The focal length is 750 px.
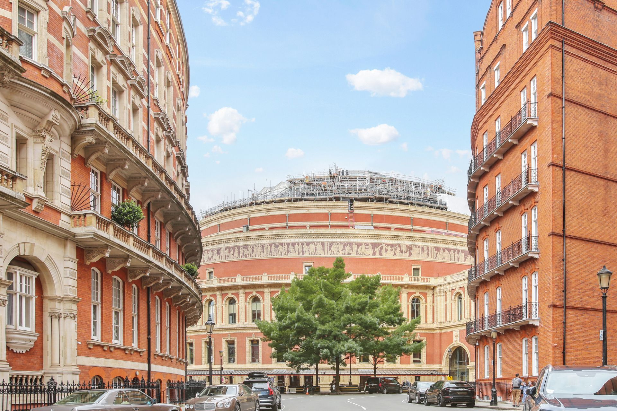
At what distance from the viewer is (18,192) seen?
18.3m

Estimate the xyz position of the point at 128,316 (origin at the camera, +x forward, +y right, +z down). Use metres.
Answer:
(27.61, -6.66, 4.10)

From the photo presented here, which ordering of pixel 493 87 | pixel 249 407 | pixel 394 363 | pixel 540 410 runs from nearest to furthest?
pixel 540 410 → pixel 249 407 → pixel 493 87 → pixel 394 363

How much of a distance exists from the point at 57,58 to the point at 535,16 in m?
24.0

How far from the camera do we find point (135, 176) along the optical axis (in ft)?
91.9

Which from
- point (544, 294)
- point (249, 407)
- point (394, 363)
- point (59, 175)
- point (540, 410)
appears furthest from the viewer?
point (394, 363)

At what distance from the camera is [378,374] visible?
74.8 metres

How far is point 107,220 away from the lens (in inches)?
926

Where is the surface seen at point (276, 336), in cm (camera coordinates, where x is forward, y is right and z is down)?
(6047, -259, 1059)

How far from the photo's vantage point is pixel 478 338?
4438cm

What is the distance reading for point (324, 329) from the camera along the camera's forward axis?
5800 centimetres

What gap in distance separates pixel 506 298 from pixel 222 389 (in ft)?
61.8

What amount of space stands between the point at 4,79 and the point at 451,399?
85.8ft

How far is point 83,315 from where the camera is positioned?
23.2 meters

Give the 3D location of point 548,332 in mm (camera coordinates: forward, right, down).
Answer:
(32281, 10387, 5517)

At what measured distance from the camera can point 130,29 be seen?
96.7 feet

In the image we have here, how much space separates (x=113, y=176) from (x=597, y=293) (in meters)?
21.6

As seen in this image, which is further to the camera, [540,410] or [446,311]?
[446,311]

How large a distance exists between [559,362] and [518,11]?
18289 mm

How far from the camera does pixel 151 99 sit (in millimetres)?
33312

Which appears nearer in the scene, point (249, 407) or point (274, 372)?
point (249, 407)

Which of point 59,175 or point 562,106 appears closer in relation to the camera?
point 59,175

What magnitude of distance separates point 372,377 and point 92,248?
152 feet
